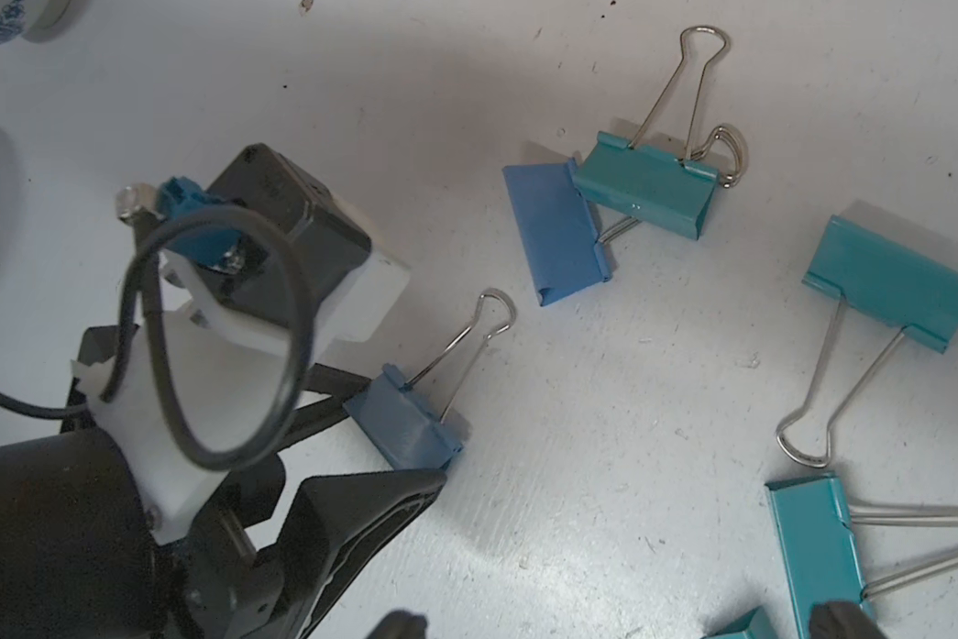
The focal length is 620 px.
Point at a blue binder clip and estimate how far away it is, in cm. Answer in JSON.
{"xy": [867, 272], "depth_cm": 20.4}
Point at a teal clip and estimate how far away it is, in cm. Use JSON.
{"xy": [635, 177], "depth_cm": 22.8}
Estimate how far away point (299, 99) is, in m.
0.310
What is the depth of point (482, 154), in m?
0.271
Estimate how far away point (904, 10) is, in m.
0.221
